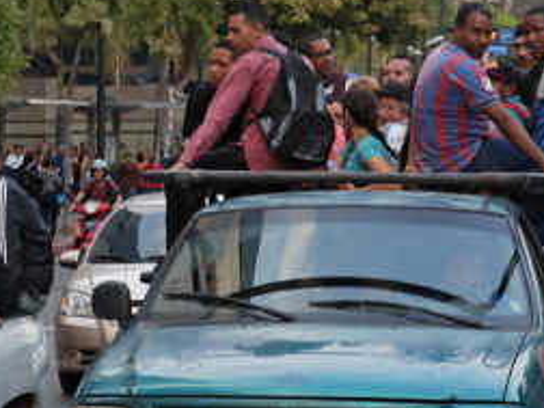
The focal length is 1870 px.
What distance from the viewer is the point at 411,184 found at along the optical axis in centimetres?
796

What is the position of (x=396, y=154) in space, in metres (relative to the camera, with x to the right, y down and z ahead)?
(0.72, -0.29, 10.90)

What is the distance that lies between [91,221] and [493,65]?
11.2m

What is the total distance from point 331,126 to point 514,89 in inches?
58.0

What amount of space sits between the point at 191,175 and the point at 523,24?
8.35ft

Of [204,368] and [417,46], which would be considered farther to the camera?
[417,46]

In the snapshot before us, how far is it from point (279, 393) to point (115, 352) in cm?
82

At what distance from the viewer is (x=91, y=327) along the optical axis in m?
13.9

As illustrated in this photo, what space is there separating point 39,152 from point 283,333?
44.2 m

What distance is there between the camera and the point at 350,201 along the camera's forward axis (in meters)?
7.19

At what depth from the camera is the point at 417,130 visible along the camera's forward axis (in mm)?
9340

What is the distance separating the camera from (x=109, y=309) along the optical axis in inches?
286

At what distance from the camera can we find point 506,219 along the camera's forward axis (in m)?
7.25

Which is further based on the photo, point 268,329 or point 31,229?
point 31,229

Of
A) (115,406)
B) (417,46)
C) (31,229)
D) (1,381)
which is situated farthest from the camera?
(417,46)

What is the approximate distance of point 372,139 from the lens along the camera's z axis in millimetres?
9348

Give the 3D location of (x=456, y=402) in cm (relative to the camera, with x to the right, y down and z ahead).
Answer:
(58, 63, 587)

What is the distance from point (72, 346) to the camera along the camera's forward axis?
14030 mm

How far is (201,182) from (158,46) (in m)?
45.8

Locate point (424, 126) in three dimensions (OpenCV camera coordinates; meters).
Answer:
(0.76, -0.39, 9.30)

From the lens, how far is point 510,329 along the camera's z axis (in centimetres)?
663

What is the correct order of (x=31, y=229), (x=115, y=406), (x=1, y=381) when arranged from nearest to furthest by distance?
1. (x=115, y=406)
2. (x=1, y=381)
3. (x=31, y=229)
